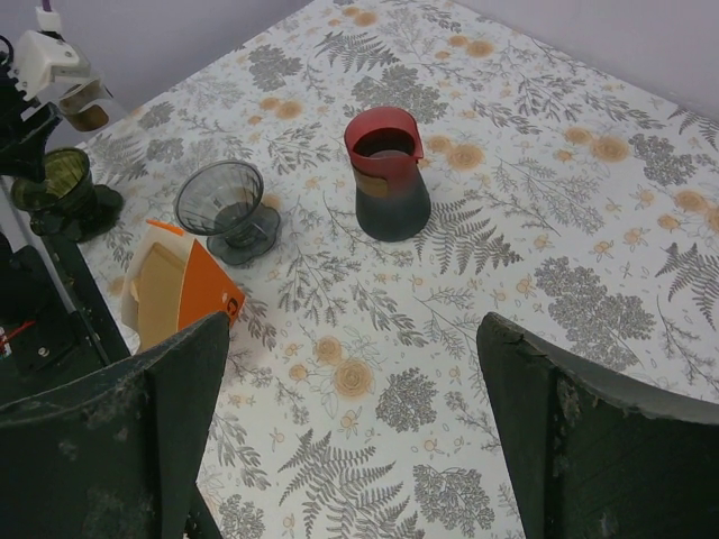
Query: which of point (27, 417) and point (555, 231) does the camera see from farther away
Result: Comparing how far point (27, 417) and point (555, 231) are from the camera, the farther is point (555, 231).
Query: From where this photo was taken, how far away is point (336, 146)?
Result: The camera depth at point (336, 146) is 61.1 centimeters.
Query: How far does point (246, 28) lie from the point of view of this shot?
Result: Point (246, 28) lies at roughly 83.1 centimeters from the camera.
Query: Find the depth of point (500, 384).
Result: The distance from the camera to point (500, 384) is 12.7 centimeters.
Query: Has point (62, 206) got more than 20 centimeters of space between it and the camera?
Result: Yes
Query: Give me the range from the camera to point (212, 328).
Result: The image puts point (212, 328) at a depth of 13.4 centimeters.
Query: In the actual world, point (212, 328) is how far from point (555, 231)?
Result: The estimated distance from point (555, 231) to point (212, 328) is 44.7 centimeters.
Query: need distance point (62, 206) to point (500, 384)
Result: The distance from point (62, 206) to point (500, 384) is 60.4 centimeters.
